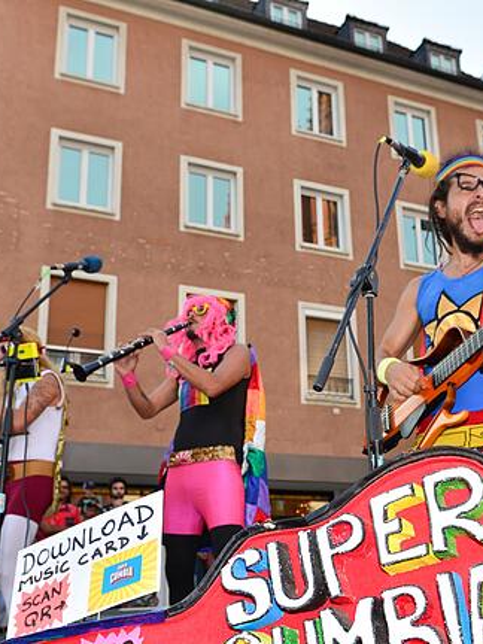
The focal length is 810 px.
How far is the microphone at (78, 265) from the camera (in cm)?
491.0
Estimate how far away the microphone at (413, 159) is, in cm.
454.3
